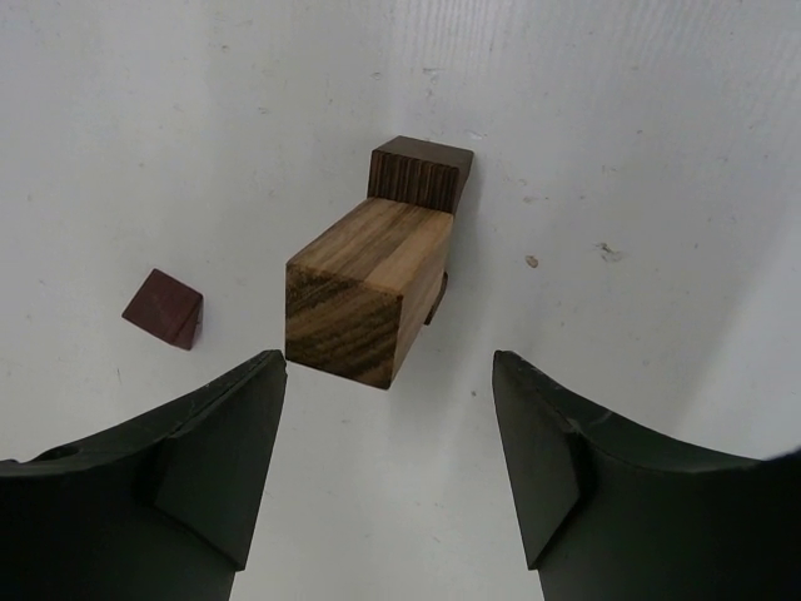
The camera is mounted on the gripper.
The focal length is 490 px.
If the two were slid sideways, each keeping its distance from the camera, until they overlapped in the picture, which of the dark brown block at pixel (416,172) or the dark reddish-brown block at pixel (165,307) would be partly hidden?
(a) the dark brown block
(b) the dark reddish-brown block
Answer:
b
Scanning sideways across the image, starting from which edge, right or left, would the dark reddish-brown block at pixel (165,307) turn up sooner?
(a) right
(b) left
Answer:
b
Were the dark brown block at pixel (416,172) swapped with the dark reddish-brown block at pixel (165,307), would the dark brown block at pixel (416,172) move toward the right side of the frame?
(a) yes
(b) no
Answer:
b
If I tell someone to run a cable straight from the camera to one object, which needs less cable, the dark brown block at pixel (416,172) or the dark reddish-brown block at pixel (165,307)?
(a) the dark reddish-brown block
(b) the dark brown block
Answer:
b
